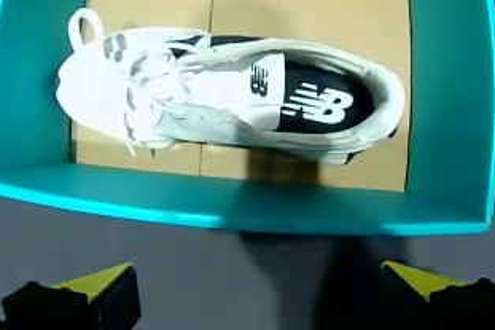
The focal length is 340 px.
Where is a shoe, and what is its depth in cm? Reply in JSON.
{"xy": [153, 88], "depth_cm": 23.2}
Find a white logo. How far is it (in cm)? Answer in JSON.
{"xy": [323, 107], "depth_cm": 27.3}
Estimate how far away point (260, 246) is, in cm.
32.8
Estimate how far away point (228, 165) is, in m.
0.323
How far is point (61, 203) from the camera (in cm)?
18.6
